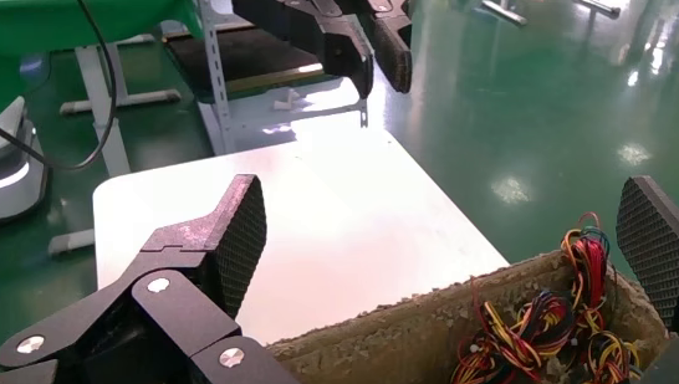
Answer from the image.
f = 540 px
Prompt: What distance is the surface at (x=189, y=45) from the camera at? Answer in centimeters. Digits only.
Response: 205.5

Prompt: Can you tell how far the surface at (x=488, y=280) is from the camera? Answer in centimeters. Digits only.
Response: 45.1

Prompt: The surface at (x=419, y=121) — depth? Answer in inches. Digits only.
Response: 104.3

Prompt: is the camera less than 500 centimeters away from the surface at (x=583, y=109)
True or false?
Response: True.

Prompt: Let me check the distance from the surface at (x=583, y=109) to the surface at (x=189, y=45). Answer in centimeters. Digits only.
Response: 195.9

